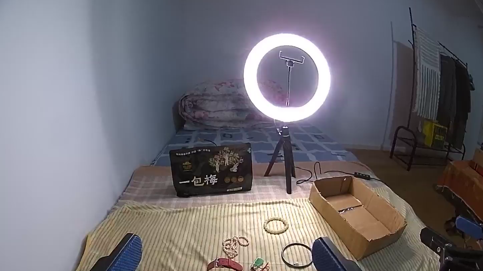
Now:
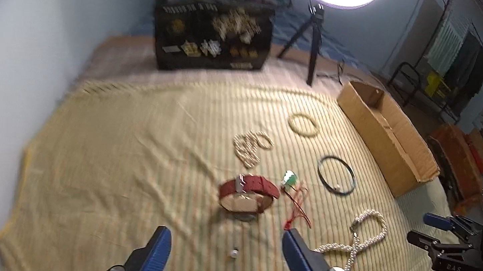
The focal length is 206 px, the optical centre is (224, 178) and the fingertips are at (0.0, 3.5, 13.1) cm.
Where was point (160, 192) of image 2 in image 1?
out of view
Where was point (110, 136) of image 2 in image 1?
[145, 238]
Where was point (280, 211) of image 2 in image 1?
out of view
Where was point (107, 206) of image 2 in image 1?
out of view
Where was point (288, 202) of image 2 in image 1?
out of view
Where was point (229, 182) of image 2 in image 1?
[211, 262]
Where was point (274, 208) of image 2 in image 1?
out of view
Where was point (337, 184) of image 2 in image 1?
[296, 261]
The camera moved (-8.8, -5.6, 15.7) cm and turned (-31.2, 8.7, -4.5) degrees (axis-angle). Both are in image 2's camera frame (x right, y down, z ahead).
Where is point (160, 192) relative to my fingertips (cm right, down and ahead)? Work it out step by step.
Match in image 1: out of view, so can't triangulate
Estimated depth ≈ 23.1 cm
Right of the camera ≈ -7.4 cm
Down from the camera ≈ 1.7 cm
Offset = (right, down, depth) − fingertips = (-7.4, 1.7, 23.1) − (0.0, 3.5, 13.1) = (-7.4, -1.8, 10.0) cm
Between the fingers? no
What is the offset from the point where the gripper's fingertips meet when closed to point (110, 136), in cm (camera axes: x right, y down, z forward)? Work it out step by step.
Match in image 1: (145, 238)
Lens distortion: too large to triangulate
Estimated depth ≈ 25.9 cm
Right of the camera ≈ -16.3 cm
Down from the camera ≈ -5.9 cm
Offset = (right, down, depth) − fingertips = (-16.3, -5.9, 25.9) − (0.0, 3.5, 13.1) = (-16.3, -9.4, 12.8) cm
Between the fingers? no
